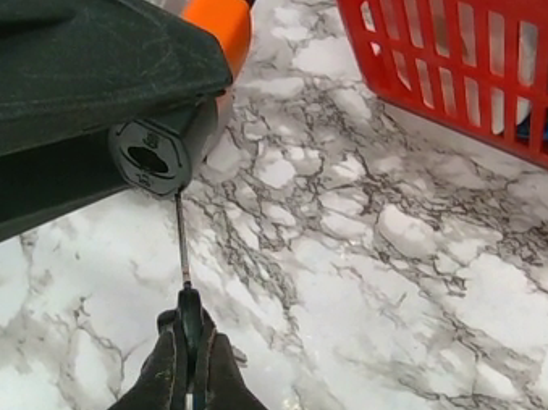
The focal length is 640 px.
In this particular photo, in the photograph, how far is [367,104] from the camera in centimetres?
42.0

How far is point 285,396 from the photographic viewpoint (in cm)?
32.6

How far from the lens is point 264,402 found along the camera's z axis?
32.6cm

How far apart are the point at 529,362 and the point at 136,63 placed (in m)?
0.26

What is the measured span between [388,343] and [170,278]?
0.444ft

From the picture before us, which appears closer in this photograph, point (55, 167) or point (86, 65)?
point (86, 65)

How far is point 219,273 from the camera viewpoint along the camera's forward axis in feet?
1.23

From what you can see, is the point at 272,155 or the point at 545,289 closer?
the point at 545,289

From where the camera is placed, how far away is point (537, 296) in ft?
1.07

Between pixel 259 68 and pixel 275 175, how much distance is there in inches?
3.75

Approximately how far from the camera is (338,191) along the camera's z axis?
1.275ft

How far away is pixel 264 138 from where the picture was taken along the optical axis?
0.42 m

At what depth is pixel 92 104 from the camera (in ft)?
0.42

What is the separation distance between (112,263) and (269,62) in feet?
0.59

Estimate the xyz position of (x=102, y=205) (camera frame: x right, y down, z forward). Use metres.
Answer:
(-0.116, 0.001, 0.424)

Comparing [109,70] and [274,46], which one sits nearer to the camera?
[109,70]

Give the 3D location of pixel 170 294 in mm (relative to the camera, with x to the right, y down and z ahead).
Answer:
(-62, 54, 375)

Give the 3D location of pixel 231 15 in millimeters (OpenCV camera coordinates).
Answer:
(-10, -45, 155)

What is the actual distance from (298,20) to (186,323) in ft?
1.23

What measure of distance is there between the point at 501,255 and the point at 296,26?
0.23m

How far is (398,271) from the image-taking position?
35.1 cm

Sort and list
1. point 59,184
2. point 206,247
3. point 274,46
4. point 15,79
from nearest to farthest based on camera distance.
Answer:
1. point 15,79
2. point 59,184
3. point 206,247
4. point 274,46

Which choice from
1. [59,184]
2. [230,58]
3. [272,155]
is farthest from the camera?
[272,155]
